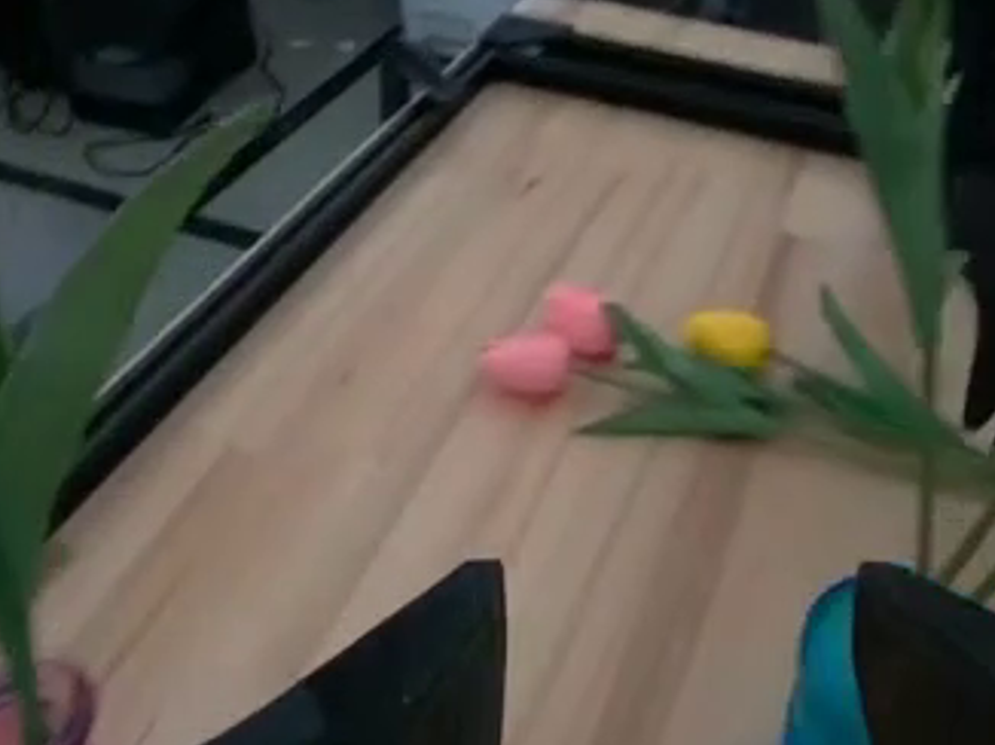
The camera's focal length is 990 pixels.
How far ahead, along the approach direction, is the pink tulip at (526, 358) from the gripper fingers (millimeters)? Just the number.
385

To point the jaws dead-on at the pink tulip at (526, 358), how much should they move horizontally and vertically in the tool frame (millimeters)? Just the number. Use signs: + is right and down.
(-51, 74)

